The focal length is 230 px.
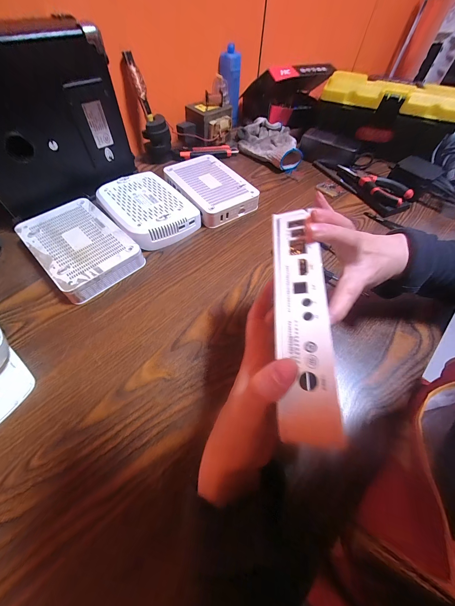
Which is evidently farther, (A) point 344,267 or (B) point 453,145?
(B) point 453,145

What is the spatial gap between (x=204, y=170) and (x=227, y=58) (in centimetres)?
30.6

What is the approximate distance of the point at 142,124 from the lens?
0.485 metres

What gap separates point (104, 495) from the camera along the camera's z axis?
21.1 cm

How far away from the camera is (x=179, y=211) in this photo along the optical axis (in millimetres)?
386

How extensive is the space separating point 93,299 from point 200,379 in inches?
7.62

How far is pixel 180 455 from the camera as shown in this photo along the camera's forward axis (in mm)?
231

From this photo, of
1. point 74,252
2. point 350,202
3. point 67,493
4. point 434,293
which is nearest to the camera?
point 67,493

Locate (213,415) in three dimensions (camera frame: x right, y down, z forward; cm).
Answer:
(-1.6, 12.5, 25.5)

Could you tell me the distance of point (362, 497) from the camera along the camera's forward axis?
0.211 m

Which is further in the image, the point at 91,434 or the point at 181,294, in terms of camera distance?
the point at 181,294

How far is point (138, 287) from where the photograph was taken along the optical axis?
1.119 ft

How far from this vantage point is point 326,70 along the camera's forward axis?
548mm

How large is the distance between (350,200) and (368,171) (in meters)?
0.127

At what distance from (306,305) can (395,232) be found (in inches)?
7.77

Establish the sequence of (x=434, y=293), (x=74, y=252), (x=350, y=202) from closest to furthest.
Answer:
(x=434, y=293) < (x=74, y=252) < (x=350, y=202)

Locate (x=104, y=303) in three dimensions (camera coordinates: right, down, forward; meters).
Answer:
(-0.174, 0.000, 0.324)

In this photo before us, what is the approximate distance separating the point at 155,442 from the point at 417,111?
0.730 meters

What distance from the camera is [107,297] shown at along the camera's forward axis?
33.0cm

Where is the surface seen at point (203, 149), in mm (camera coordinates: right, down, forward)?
(-56, -353, 527)

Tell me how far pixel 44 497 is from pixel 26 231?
34.5 cm

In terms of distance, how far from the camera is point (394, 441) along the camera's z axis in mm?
250

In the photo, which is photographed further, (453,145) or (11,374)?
(453,145)
